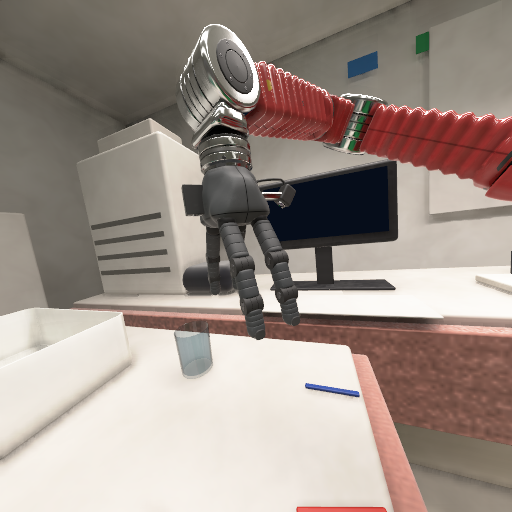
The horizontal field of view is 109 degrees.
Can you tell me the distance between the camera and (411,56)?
183.0 centimetres

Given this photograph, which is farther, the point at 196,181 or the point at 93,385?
the point at 196,181

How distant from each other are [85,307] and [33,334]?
2.356 feet

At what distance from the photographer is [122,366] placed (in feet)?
1.92

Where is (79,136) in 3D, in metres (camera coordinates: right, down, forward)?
(-2.410, -1.632, 2.466)

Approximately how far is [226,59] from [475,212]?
2.84 m

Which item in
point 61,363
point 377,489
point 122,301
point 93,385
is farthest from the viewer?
point 122,301

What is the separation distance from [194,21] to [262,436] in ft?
9.94

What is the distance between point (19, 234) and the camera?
1.50m

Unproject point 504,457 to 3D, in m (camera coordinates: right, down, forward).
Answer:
(1.050, 0.851, 0.763)

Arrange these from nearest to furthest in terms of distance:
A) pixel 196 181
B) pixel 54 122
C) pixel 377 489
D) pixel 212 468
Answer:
1. pixel 377 489
2. pixel 212 468
3. pixel 196 181
4. pixel 54 122

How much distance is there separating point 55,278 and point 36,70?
92.97 inches

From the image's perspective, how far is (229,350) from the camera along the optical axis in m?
0.63

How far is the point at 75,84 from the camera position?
7.392 feet

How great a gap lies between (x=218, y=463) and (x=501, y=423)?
1.01m

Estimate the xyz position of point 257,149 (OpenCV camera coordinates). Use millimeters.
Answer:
(20, -1446, 2451)

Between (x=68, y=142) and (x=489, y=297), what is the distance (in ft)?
13.56

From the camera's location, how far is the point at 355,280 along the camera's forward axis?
1152 mm

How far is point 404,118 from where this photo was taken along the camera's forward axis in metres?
0.30

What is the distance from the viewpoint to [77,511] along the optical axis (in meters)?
0.28

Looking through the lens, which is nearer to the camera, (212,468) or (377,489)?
(377,489)

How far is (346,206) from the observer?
1.00 metres

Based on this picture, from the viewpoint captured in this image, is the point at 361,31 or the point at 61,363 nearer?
the point at 61,363
